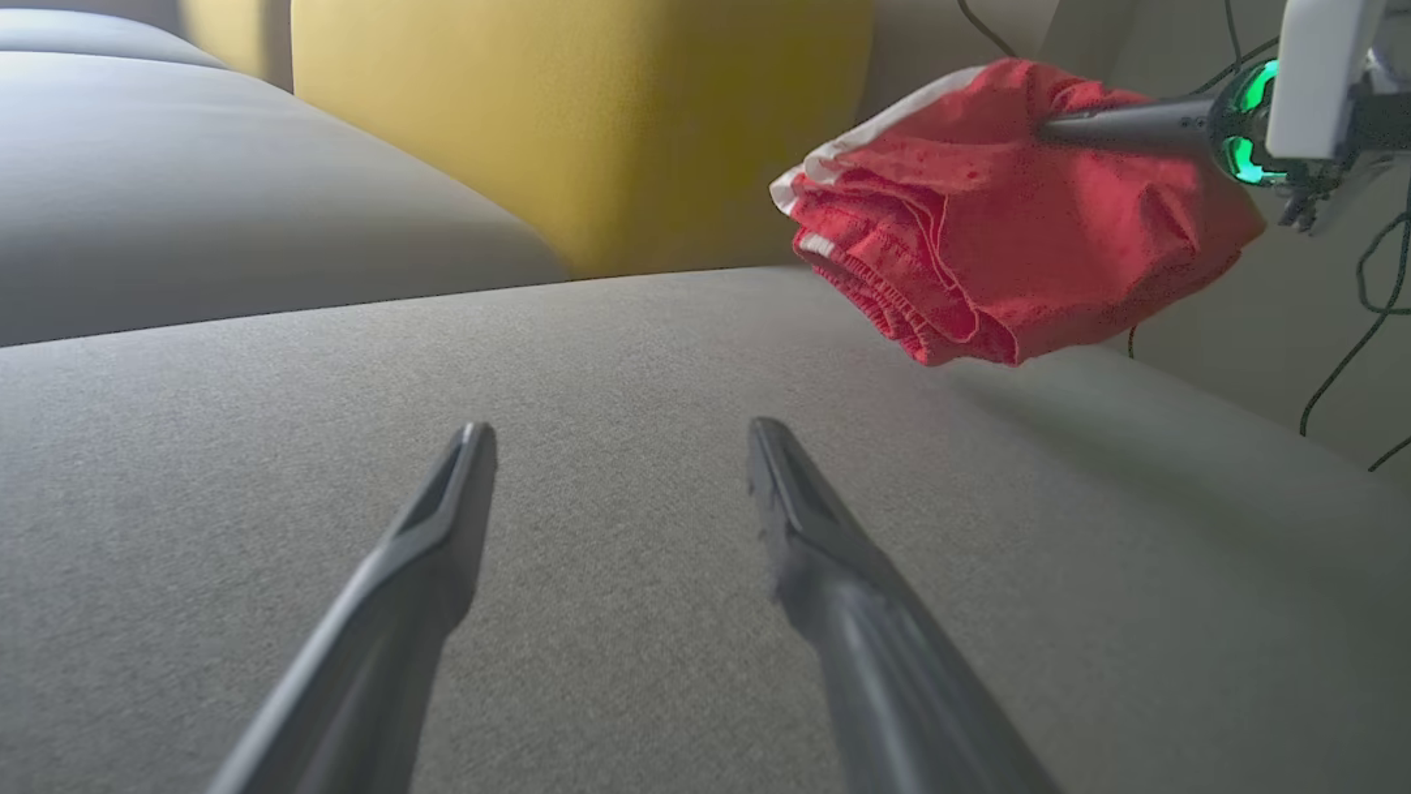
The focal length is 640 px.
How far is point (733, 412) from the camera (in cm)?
27.0
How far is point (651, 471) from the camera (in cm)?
22.3
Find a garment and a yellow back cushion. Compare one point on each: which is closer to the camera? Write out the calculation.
Garment: pixel (1007, 227), depth ≈ 30.2 cm
Yellow back cushion: pixel (578, 72), depth ≈ 59.9 cm
Comparison: 30.2 < 59.9
Closer: garment
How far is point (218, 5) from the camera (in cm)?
146.3
